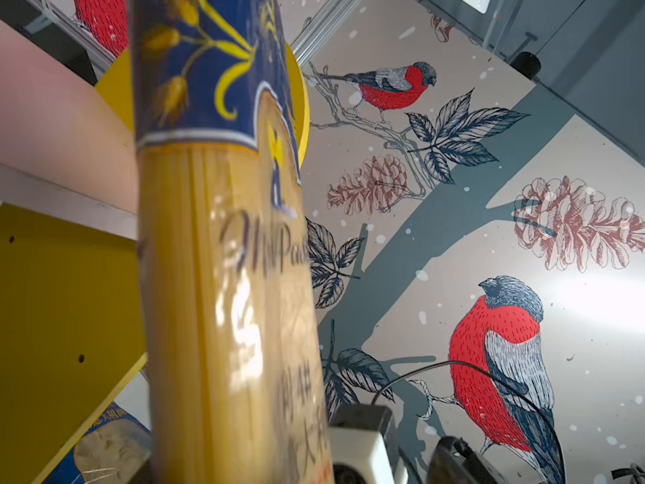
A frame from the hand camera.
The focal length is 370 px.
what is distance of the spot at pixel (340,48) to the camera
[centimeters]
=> 84.0
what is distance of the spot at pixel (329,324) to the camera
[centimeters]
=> 77.0
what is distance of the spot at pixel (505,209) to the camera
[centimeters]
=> 73.2
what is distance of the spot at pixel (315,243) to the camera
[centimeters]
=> 79.0
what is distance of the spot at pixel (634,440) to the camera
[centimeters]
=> 67.3
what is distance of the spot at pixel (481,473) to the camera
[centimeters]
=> 22.3
